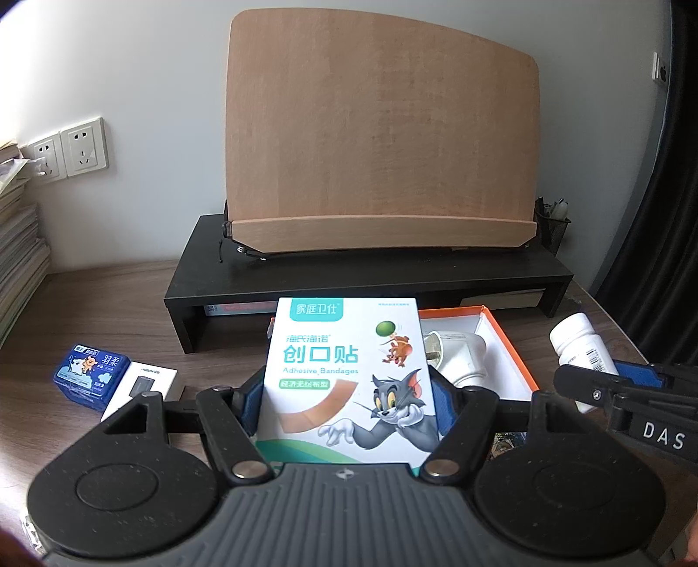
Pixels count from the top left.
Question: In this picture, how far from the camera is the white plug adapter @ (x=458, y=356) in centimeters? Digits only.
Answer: 27.7

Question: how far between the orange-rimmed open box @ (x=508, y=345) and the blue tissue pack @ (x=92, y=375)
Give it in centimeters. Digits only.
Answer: 41.1

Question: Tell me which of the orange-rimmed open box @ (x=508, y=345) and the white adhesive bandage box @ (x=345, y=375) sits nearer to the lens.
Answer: white adhesive bandage box

